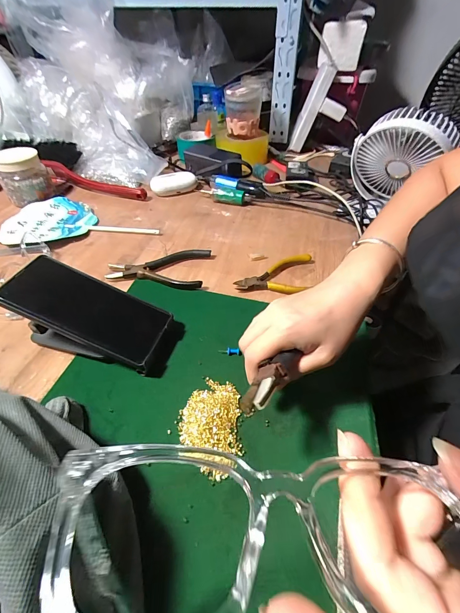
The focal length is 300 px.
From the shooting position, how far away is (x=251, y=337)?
0.821 feet

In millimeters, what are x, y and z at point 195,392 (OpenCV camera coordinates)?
(-34, 85, 292)

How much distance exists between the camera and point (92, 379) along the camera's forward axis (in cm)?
30.7

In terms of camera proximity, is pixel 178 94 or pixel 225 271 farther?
pixel 178 94

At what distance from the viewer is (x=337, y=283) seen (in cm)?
24.8

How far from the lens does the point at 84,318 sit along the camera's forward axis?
0.304 meters

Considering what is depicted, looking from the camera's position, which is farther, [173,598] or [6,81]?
[6,81]

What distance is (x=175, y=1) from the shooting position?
2.076 ft

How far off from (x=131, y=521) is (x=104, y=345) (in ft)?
0.506

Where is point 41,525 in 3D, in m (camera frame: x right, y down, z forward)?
(-0.093, 0.108, 0.146)

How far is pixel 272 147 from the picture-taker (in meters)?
0.758

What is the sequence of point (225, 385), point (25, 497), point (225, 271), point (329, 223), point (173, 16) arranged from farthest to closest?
point (173, 16) > point (329, 223) > point (225, 271) > point (225, 385) > point (25, 497)

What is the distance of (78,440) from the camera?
0.730 ft

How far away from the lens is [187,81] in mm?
723

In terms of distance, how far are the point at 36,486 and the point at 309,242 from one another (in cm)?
44.5

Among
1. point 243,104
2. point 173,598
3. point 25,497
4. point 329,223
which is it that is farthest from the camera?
point 243,104

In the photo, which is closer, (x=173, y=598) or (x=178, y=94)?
(x=173, y=598)

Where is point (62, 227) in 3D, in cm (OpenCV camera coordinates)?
(-28.8, -13.7, 50.8)

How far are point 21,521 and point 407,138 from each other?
0.573 metres

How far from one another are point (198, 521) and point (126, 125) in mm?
629

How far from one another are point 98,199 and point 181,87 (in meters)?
0.378

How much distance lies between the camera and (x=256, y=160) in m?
0.737

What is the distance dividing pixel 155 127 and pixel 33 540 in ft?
2.697
